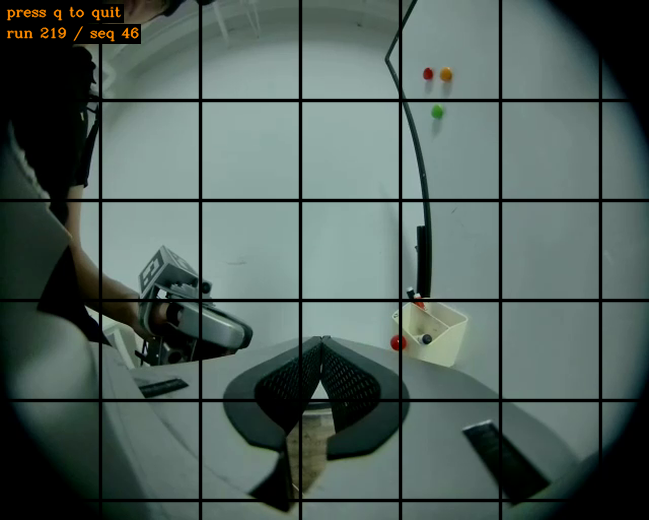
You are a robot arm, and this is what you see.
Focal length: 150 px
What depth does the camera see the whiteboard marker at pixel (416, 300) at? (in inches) 11.4 inches.
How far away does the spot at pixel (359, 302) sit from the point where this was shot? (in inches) 30.0 inches.
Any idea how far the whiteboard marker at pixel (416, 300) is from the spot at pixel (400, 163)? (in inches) 30.5 inches.
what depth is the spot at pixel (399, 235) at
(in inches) 29.4 inches.
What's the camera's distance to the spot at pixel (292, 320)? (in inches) 29.0 inches.
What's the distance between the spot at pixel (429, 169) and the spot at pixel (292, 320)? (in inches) 31.2 inches.
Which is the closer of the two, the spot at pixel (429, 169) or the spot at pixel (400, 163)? The spot at pixel (429, 169).
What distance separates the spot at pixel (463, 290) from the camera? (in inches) 8.4 inches.
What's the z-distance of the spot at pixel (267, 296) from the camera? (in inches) 28.0 inches.
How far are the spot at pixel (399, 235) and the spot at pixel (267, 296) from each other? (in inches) 28.9 inches.
